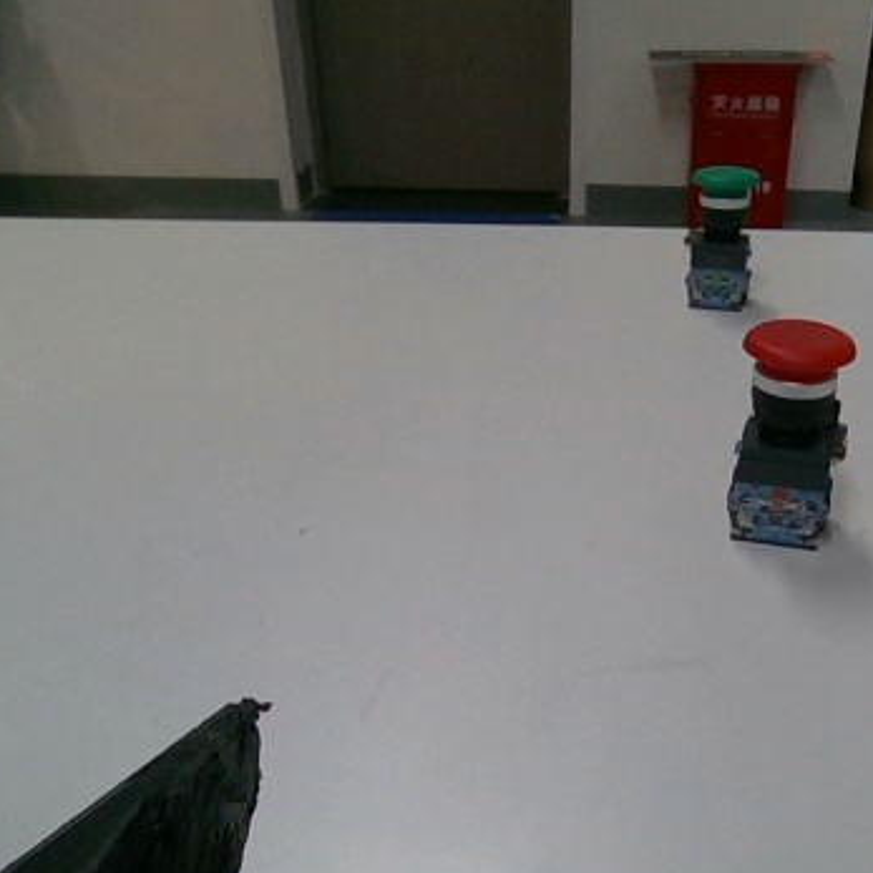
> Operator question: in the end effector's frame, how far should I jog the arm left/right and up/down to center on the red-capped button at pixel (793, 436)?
right 64 mm; down 80 mm
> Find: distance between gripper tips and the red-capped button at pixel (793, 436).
258 mm
